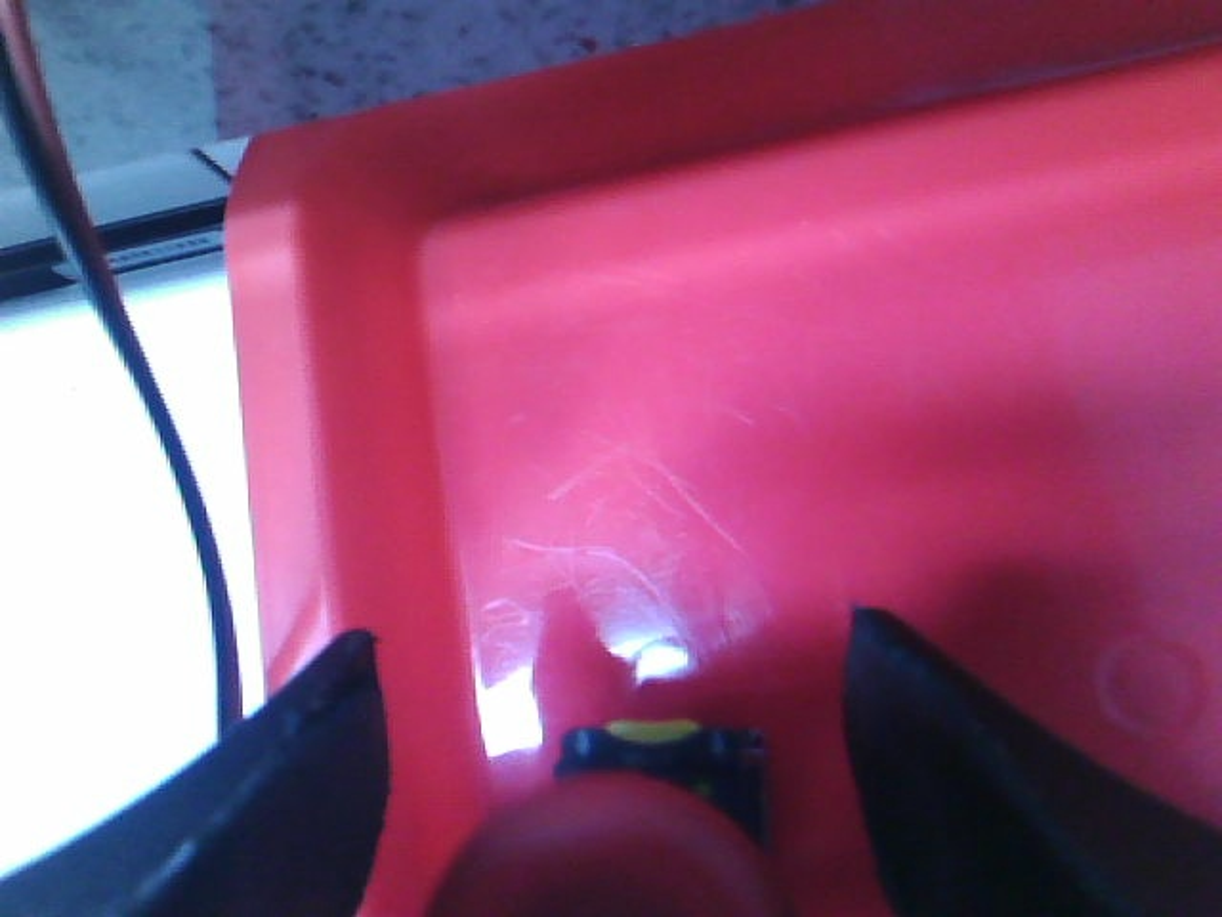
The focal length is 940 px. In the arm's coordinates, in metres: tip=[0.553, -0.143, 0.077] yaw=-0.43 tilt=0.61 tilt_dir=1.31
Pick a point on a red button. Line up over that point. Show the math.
Red button: pixel (608, 849)
Spot straight below the gripper: (661, 686)
Gap right in the picture ~ -0.007 m
Gap up in the picture ~ -0.021 m
Picture right, in the arm's axes = (cos(yaw), sin(yaw)) = (cos(-0.43), sin(-0.43)) = (0.909, -0.417)
Picture up, in the arm's axes = (-sin(yaw), cos(yaw)) = (0.417, 0.909)
Move = gap right * picture right + gap up * picture up = -0.007 * (0.909, -0.417) + (-0.021) * (0.417, 0.909) = (-0.015, -0.016) m
New position = tip + move = (0.553, -0.143) + (-0.015, -0.016) = (0.538, -0.159) m
Distance to move = sqrt((-0.015)**2 + (-0.016)**2) = 0.022 m
Lined up before the move (within 0.02 m)? 0.022 >= 0.02, so no
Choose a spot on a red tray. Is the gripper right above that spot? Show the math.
Red tray: pixel (802, 344)
Spot straight below the gripper: (661, 686)
Gap right in the picture ~ 0.028 m
Gap up in the picture ~ 0.060 m
Picture right, in the arm's axes = (cos(yaw), sin(yaw)) = (cos(-0.43), sin(-0.43)) = (0.909, -0.417)
Picture up, in the arm's axes = (-sin(yaw), cos(yaw)) = (0.417, 0.909)
Move = gap right * picture right + gap up * picture up = 0.028 * (0.909, -0.417) + 0.060 * (0.417, 0.909) = (0.050, 0.043) m
New position = tip + move = (0.553, -0.143) + (0.050, 0.043) = (0.603, -0.100) m
Distance to move = sqrt(0.050**2 + 0.043**2) = 0.066 m
Lined up (within 0.02 m)? 0.066 >= 0.02, so no
